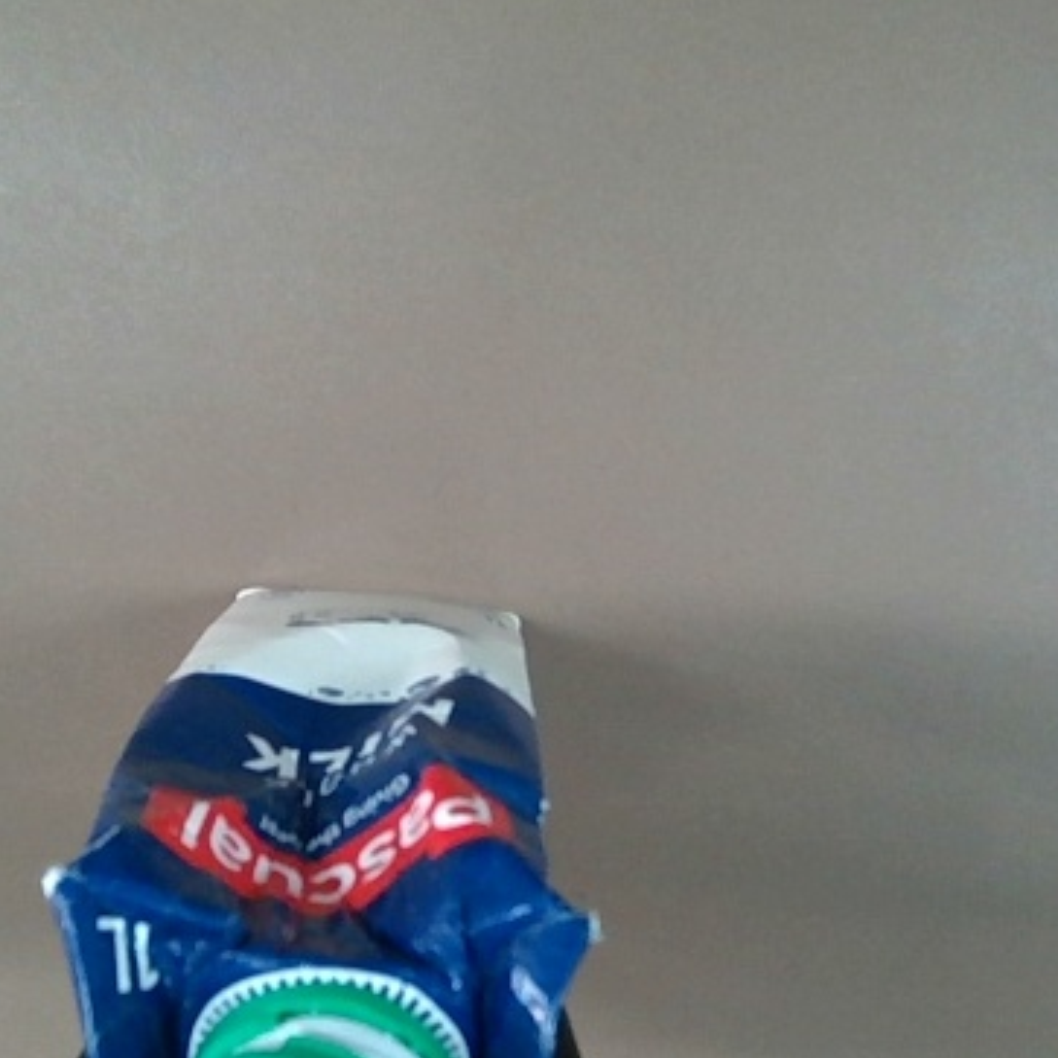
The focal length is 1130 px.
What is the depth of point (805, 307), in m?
0.28
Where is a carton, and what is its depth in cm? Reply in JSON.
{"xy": [327, 829], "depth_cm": 15.6}
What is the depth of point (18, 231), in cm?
28.3
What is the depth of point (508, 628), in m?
0.29
